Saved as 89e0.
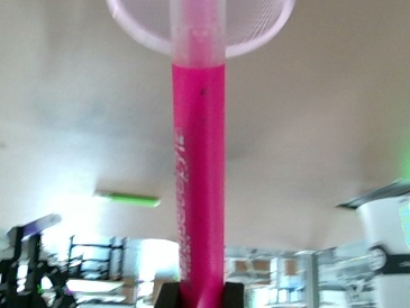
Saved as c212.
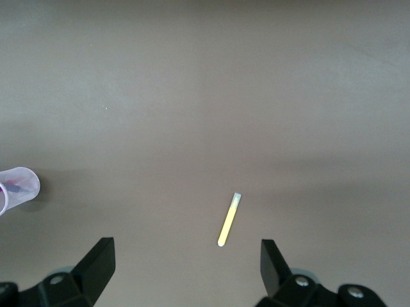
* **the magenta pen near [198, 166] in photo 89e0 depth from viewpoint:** 133 mm
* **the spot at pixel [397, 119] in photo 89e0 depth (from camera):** 507 mm
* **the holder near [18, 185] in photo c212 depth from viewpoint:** 513 mm
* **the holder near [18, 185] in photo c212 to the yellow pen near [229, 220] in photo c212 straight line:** 459 mm
